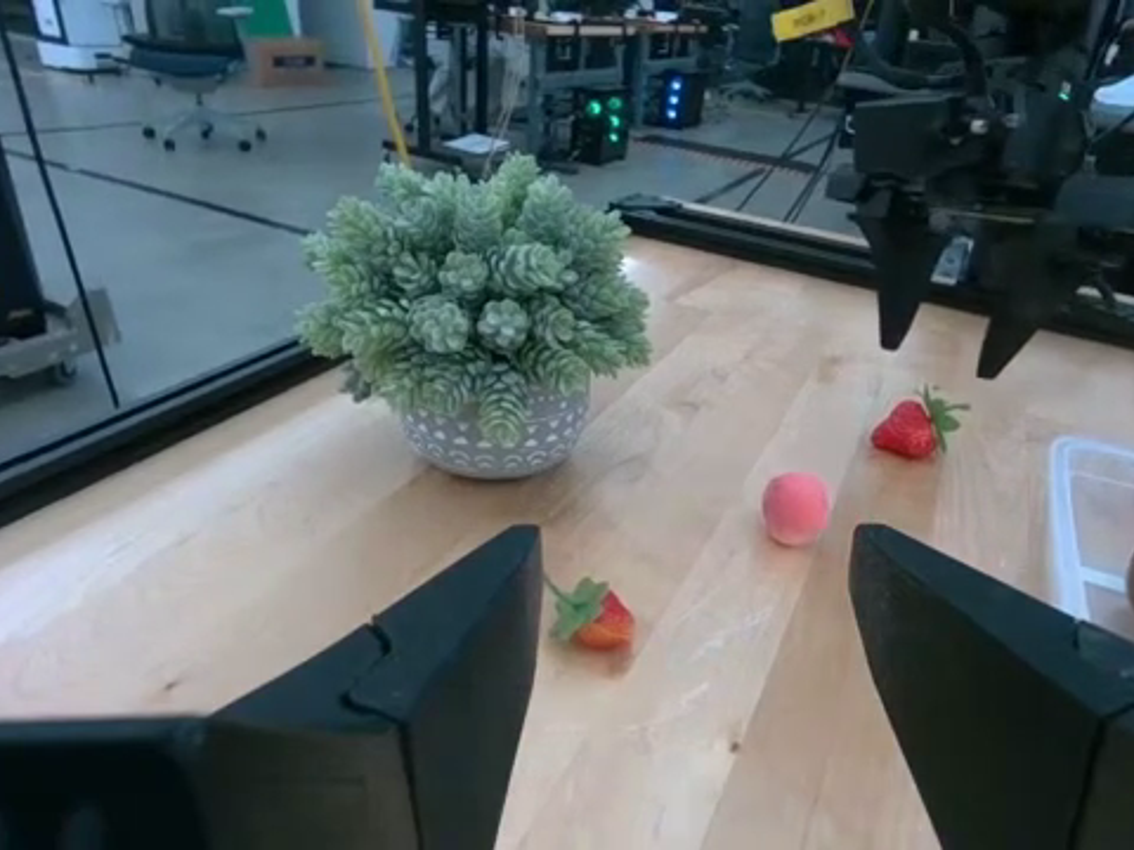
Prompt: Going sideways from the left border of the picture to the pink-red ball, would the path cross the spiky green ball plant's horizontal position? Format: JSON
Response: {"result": "yes"}

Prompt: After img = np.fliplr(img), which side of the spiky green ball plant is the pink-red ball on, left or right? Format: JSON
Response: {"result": "left"}

